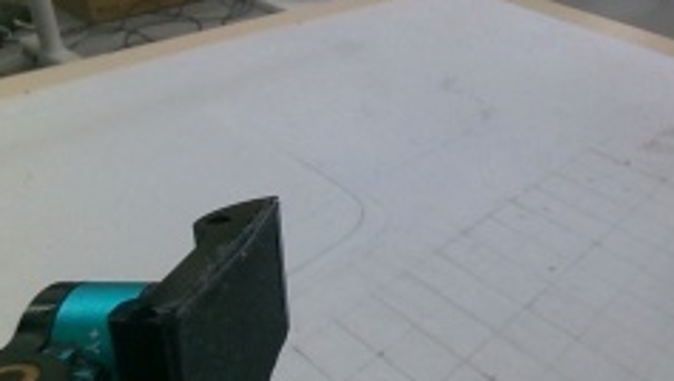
Measured from the camera, the surface at (473, 75) is 43.0 centimeters away.
The surface at (123, 100) lies at roughly 39.0 centimeters from the camera.
The 3D distance between the surface at (137, 194) and the surface at (473, 75) comes to 23.9 centimeters.
Going straight from the surface at (459, 129) to the surface at (362, 234) covers 11.7 centimeters.
The surface at (379, 112) and the surface at (137, 194) differ in depth, and the closer of them is the surface at (137, 194).
